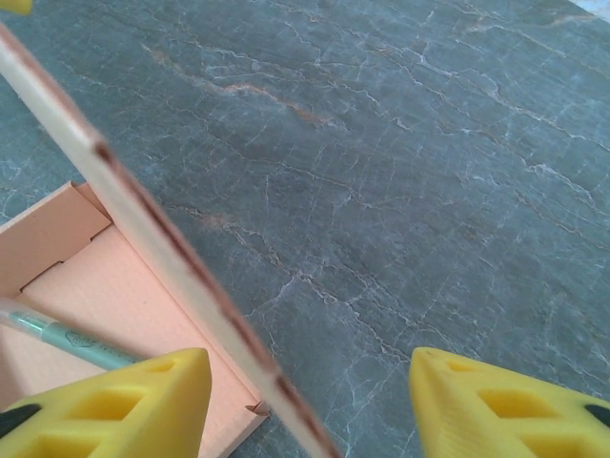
fingertip distance (the box near (93, 257)):
18.0cm.
the slim green pen left-right relation to gripper:
Left.
the slim green pen forward separation from the fingertips along the gripper's axis:
8.6cm.
